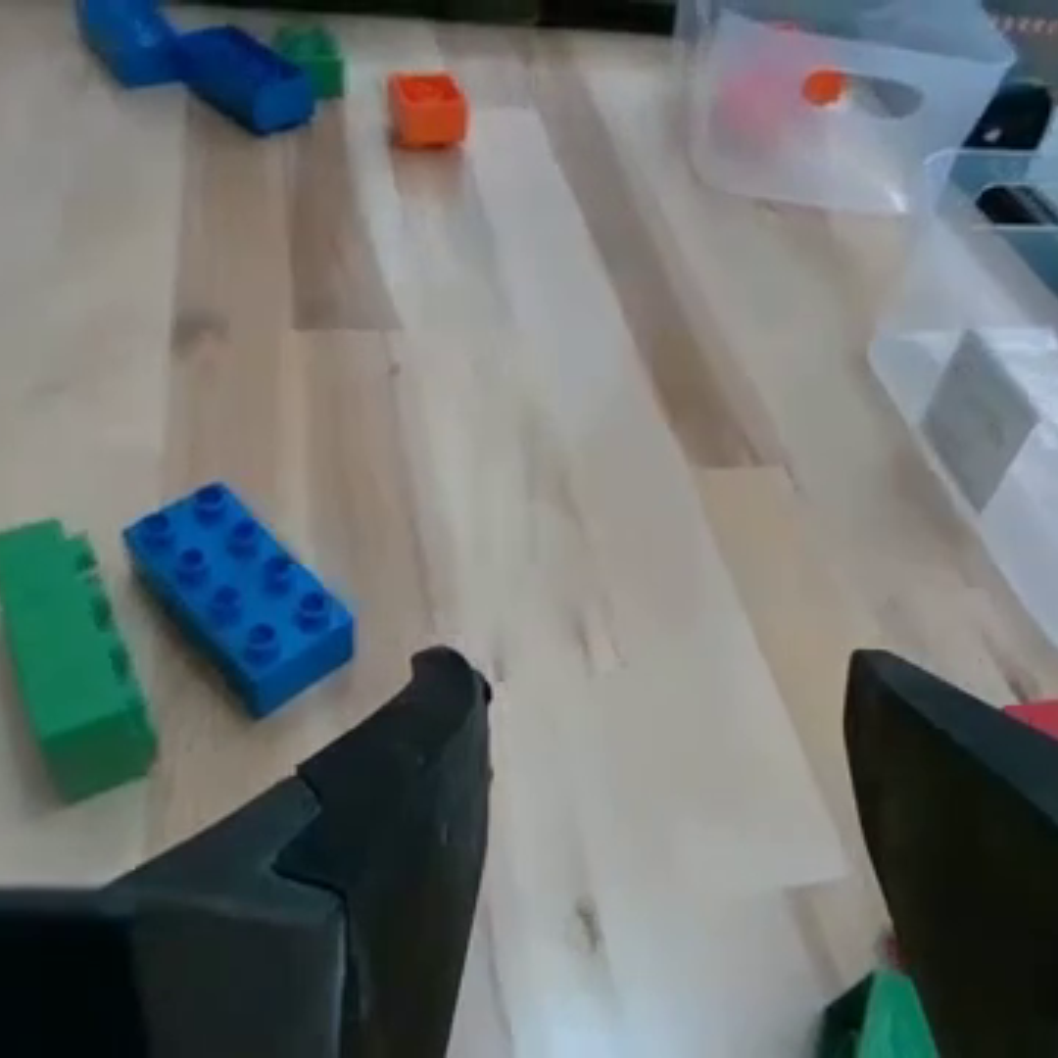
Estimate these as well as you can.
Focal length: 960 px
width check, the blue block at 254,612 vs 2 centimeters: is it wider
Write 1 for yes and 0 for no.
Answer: 1
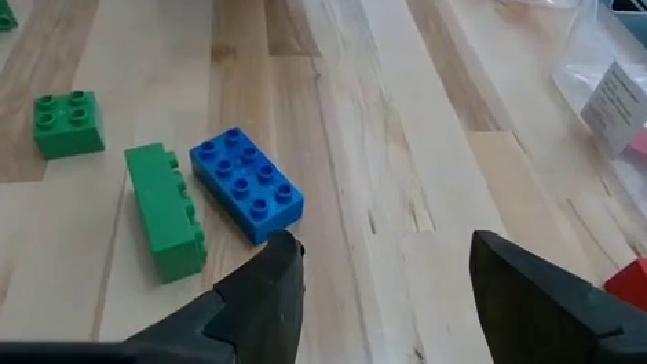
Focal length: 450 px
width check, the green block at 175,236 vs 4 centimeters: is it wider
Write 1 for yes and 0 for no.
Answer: 0
